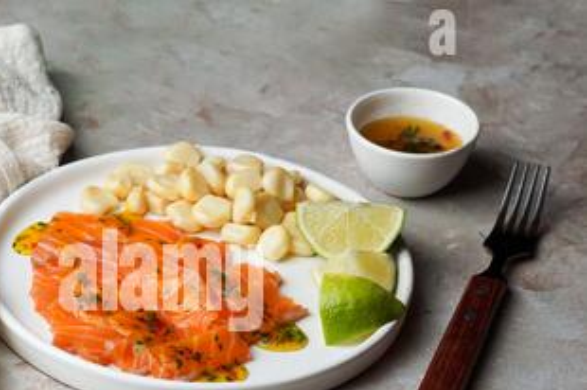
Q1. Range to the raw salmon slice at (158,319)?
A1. 100.9 centimetres

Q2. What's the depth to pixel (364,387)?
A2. 100.7 centimetres

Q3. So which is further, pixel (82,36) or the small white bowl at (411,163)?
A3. pixel (82,36)

